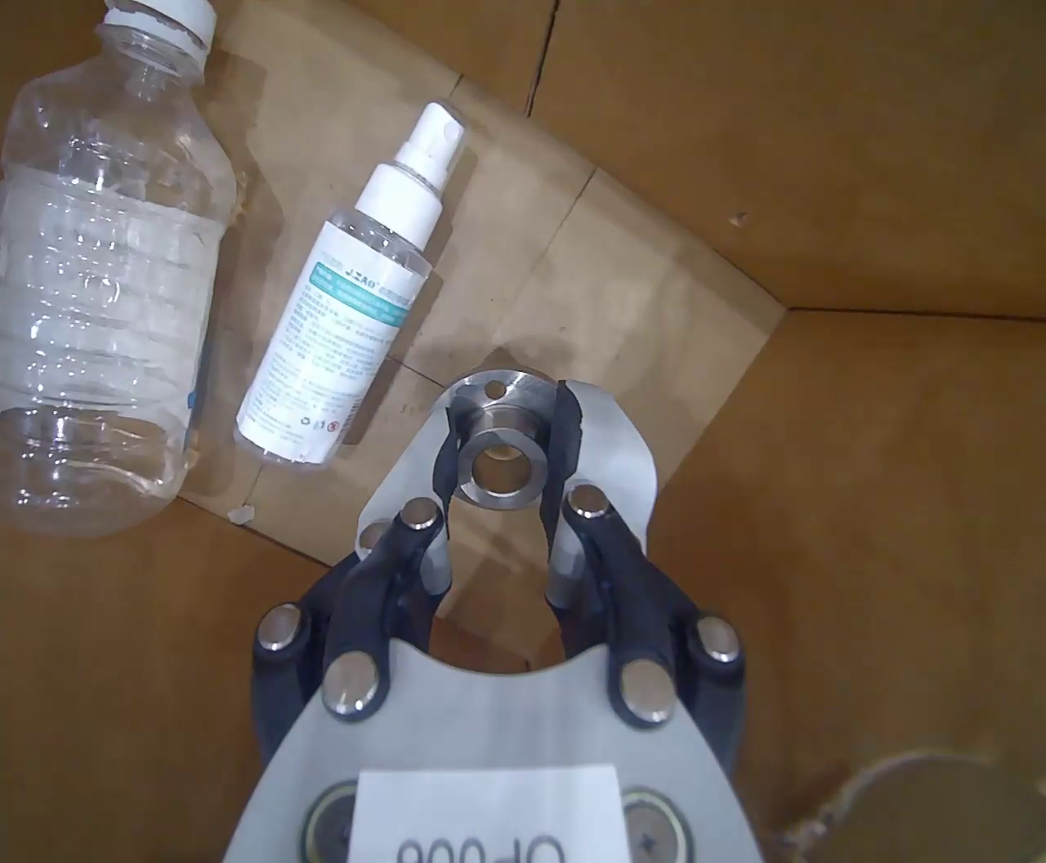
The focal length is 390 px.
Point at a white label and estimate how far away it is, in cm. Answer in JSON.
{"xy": [350, 301], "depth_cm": 13.2}
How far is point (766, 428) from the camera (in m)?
0.14
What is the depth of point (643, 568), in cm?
7.5
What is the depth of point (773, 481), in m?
0.13
